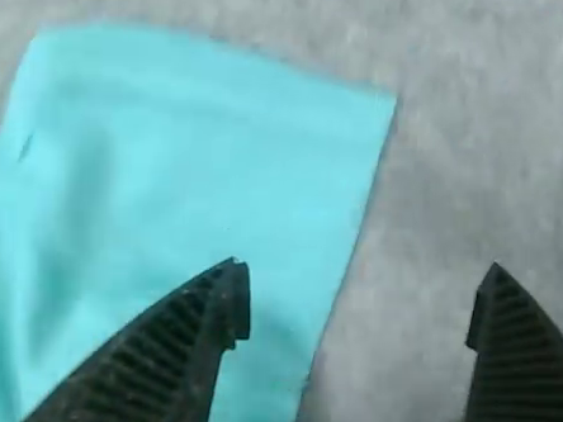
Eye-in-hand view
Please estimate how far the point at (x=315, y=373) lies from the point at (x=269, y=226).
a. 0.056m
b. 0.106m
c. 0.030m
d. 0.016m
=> a.
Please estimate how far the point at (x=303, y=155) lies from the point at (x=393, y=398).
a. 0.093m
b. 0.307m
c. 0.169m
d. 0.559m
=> a.
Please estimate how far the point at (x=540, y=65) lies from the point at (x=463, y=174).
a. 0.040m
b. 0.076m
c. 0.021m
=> a.
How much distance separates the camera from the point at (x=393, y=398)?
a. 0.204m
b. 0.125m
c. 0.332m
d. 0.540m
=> a.
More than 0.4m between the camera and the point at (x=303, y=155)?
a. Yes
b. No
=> b.
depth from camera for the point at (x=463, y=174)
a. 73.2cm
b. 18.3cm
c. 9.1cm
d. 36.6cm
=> b.
